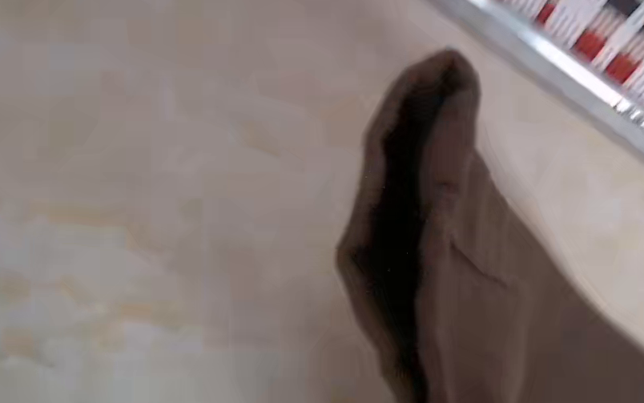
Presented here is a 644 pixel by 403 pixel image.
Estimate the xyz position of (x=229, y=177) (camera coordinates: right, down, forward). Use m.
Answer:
(-0.042, -0.011, 0.303)

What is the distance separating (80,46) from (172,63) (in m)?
0.039

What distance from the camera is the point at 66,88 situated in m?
0.309

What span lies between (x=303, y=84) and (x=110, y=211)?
0.367 feet

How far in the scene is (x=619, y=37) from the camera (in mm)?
356

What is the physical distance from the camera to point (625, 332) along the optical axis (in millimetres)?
294

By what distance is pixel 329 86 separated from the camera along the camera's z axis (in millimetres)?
324

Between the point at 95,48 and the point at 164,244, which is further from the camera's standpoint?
the point at 95,48

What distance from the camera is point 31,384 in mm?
267

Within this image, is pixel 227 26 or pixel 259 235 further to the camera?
pixel 227 26

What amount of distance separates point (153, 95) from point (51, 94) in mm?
41

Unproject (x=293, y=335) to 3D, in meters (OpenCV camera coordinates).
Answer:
(-0.011, 0.062, 0.281)

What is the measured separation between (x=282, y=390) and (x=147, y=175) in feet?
0.382

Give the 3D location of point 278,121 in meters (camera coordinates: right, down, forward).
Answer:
(-0.019, -0.040, 0.315)

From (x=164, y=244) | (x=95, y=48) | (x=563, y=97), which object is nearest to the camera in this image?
(x=164, y=244)

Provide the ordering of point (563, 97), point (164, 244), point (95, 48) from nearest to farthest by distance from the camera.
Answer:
1. point (164, 244)
2. point (95, 48)
3. point (563, 97)

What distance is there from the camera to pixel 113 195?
295 mm

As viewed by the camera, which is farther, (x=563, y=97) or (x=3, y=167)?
(x=563, y=97)

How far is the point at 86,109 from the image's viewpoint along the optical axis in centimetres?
30.6

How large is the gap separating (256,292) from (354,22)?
0.160 m

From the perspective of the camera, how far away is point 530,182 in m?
0.319

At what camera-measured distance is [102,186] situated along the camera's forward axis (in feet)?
0.970

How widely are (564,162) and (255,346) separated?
212 millimetres
